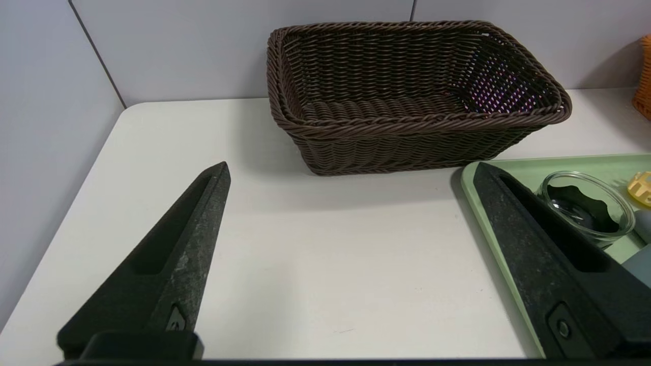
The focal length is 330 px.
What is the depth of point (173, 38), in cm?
41.3
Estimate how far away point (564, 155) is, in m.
0.411
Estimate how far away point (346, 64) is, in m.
0.436
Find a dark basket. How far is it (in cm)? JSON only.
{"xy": [407, 96], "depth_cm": 47.2}
